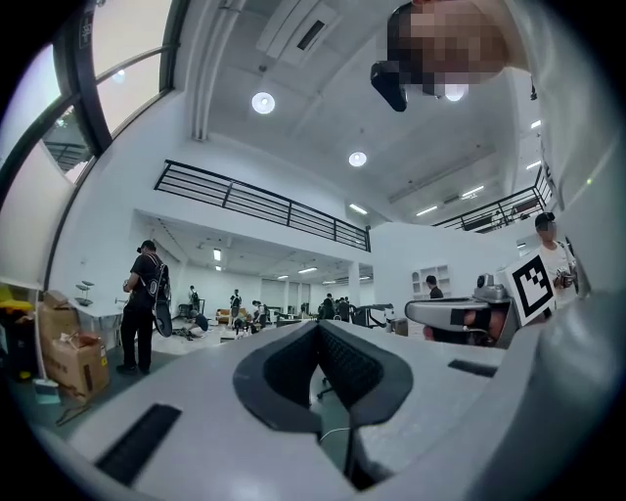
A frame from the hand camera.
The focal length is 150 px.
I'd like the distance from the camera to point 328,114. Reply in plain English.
From the look of it, point 328,114 is 3.47 meters from the camera.

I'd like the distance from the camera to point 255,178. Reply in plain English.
From the look of it, point 255,178 is 3.51 meters from the camera.

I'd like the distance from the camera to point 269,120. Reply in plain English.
From the look of it, point 269,120 is 3.48 meters from the camera.

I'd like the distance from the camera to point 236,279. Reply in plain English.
From the look of it, point 236,279 is 6.97 meters from the camera.

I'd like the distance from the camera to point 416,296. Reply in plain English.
From the look of it, point 416,296 is 3.29 meters from the camera.

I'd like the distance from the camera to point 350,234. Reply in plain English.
From the look of it, point 350,234 is 5.22 meters from the camera.

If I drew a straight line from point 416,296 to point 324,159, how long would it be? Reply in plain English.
Measured point to point, point 416,296 and point 324,159 are 5.35 meters apart.

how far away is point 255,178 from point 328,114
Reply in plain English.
The actual distance between point 328,114 and point 255,178 is close to 2.89 meters.

